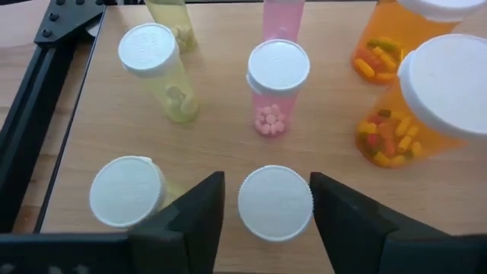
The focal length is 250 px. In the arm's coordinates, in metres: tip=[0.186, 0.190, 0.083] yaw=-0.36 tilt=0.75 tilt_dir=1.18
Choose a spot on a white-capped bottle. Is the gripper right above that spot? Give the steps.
White-capped bottle: at (275, 202)
Spot straight below the gripper: (268, 182)
Gap right in the picture: about -0.001 m
Gap up in the picture: about -0.012 m
Picture right, in the arm's axes = (cos(yaw), sin(yaw)) = (cos(-0.36), sin(-0.36)) = (0.936, -0.352)
Picture up, in the arm's axes = (-sin(yaw), cos(yaw)) = (0.352, 0.936)
Move = gap right * picture right + gap up * picture up = -0.001 * (0.936, -0.352) + (-0.012) * (0.352, 0.936) = (-0.005, -0.011) m
New position = tip + move = (0.186, 0.190) + (-0.005, -0.011) = (0.181, 0.179) m
Length of the move = sqrt((-0.005)^2 + (-0.011)^2) = 0.012 m
Lined up (within 0.02 m)? 0.012 < 0.02, so yes
